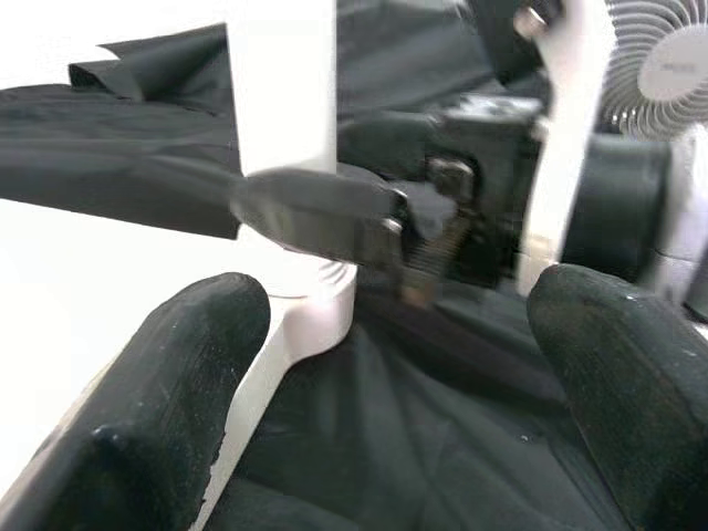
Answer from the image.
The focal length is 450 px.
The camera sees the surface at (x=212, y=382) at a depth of 7 cm.
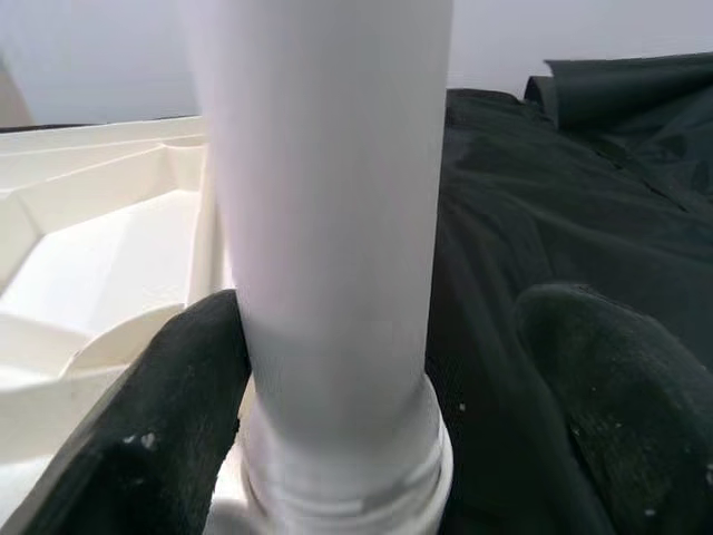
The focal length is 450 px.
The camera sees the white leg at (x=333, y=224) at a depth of 6 cm.
